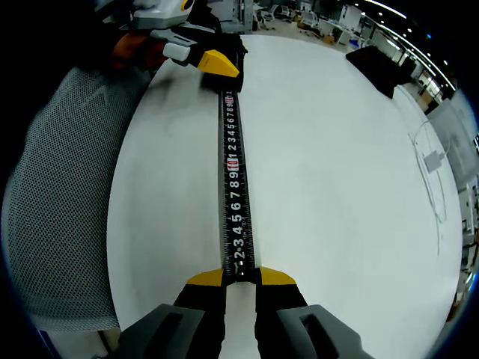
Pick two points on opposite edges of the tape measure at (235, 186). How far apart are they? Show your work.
Real size ≈ 2.2 cm
Edges: (220, 188), (247, 185)
Apparent size = √((247 − 220)² + (188 − 185)²) = 27 px
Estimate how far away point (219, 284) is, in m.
0.080
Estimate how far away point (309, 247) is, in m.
0.127
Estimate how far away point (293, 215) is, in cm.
13.7
